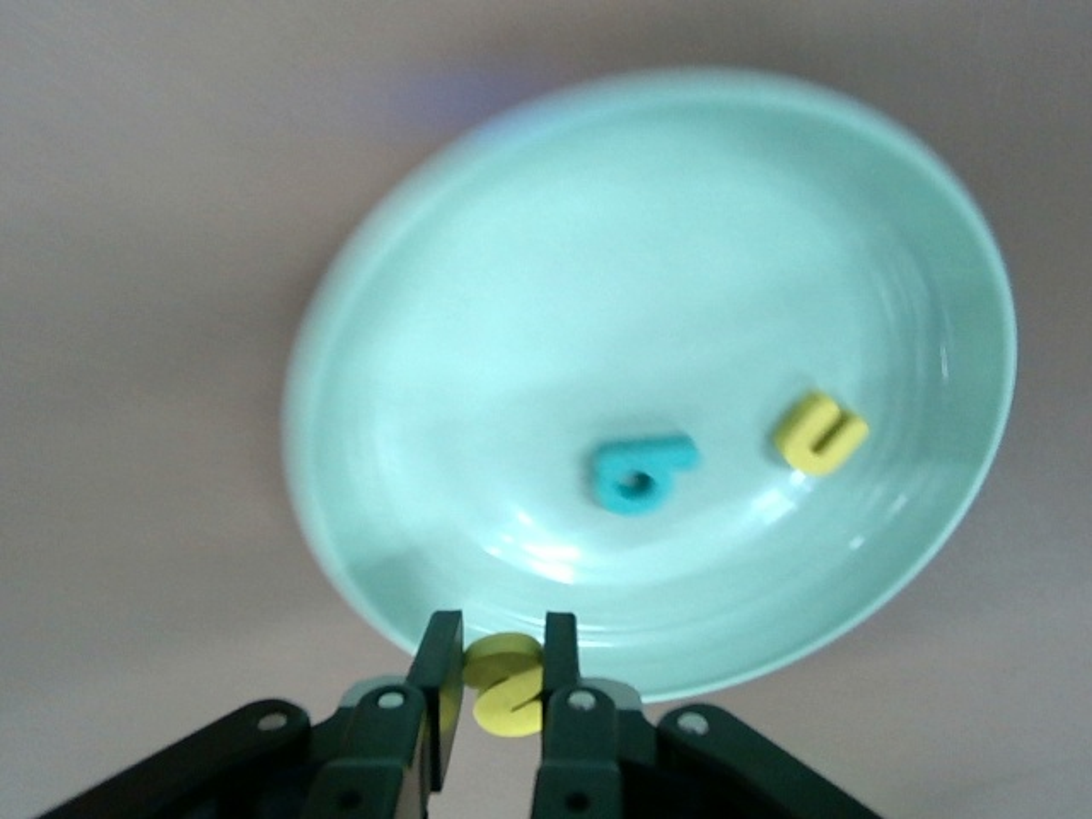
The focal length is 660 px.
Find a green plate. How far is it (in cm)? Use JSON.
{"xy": [514, 224], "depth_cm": 16.4}
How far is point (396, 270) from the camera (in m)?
0.159
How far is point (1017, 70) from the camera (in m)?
0.164
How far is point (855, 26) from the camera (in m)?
0.155
